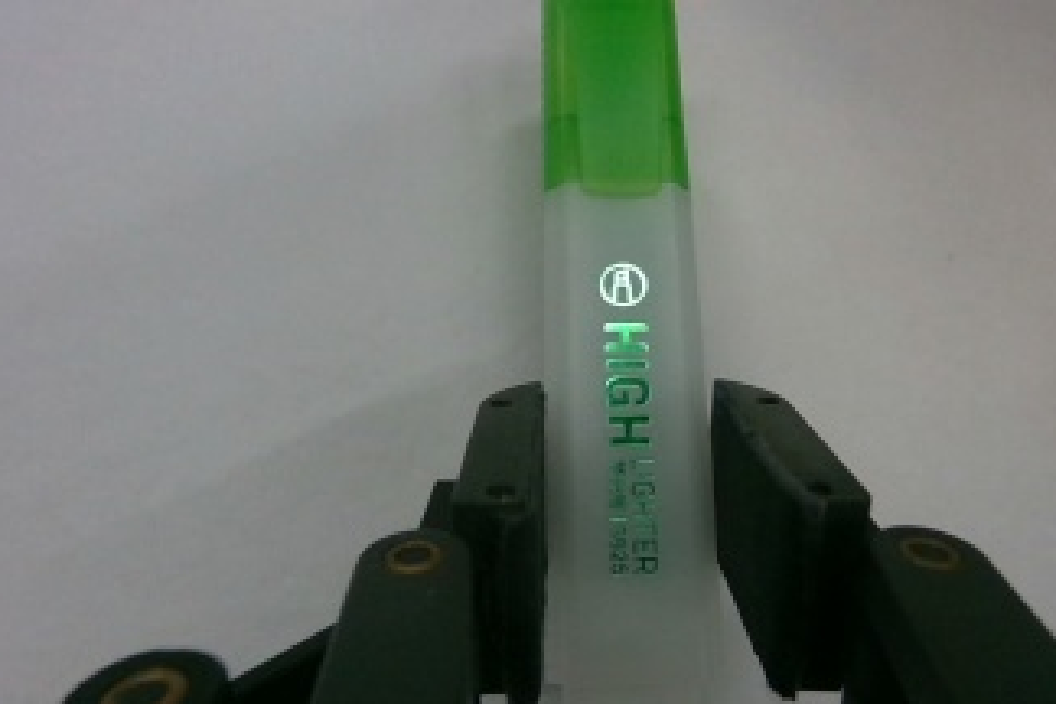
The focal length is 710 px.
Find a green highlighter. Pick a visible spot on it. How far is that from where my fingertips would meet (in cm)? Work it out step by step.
Where the fingertips would meet: at (630, 438), depth: about 11.4 cm
Green highlighter: at (633, 581), depth: about 8.4 cm
Ahead = object depth - fingertip depth = 8.4 - 11.4 = -3.0 cm
Right of the fingertips: about -0.2 cm
Down from the fingertips: about 1.5 cm
Total distance = sqrt(ahead^2 + right^2 + down^2) = sqrt((-3.0)^2 + (-0.2)^2 + 1.5^2) = 3.4 cm
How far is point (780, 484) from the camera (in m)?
0.075
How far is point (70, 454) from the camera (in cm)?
11.6
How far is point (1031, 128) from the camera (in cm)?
16.0
